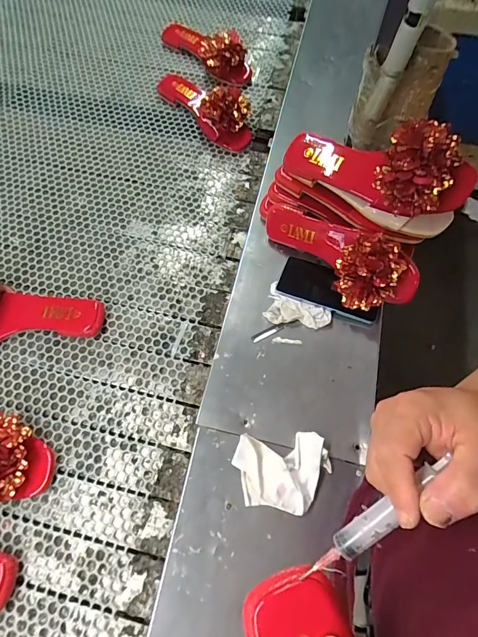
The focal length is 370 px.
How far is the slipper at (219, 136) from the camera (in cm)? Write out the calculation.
Opposite edges: (168, 73), (248, 145)
Actual span across the line of sight ≈ 22.2 cm
Span in the image = √((248 - 168)² + (145 - 73)²) = 108 px
Depth = focal length · actual span / span in the image = 370 · 22.2 / 108 = 76.1 cm
